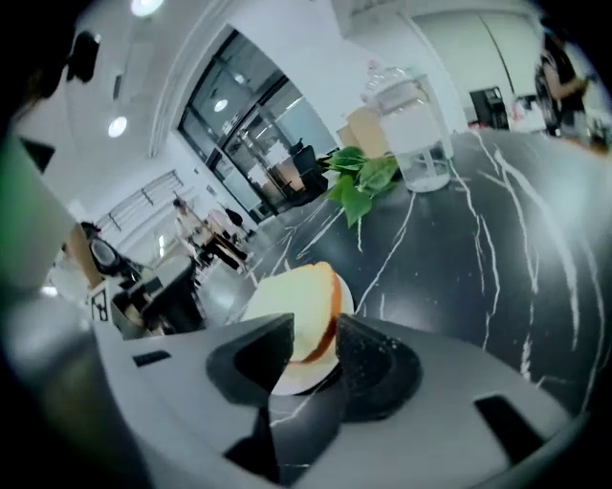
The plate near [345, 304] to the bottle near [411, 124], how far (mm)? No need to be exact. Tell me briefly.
I get 234 mm.

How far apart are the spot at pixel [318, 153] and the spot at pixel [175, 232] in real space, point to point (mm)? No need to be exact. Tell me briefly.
It's about 4296 mm.

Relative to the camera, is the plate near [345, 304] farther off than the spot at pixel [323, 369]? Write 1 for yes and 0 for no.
1

